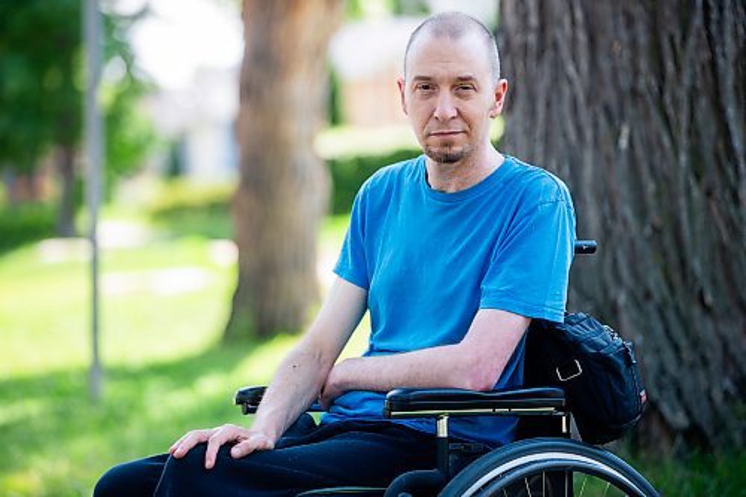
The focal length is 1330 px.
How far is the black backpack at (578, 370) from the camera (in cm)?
301.8
